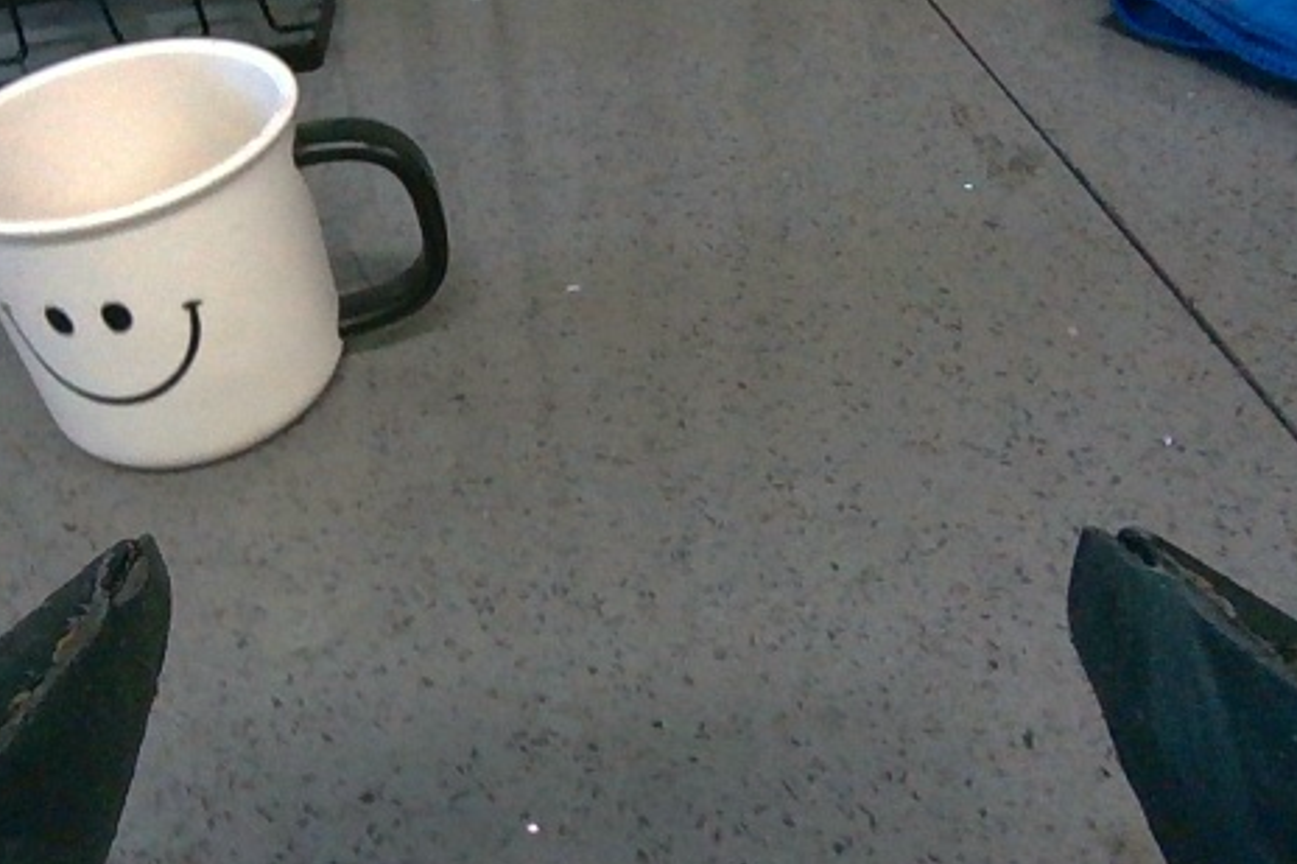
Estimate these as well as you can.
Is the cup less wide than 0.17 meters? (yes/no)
yes

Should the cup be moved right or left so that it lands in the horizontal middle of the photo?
right

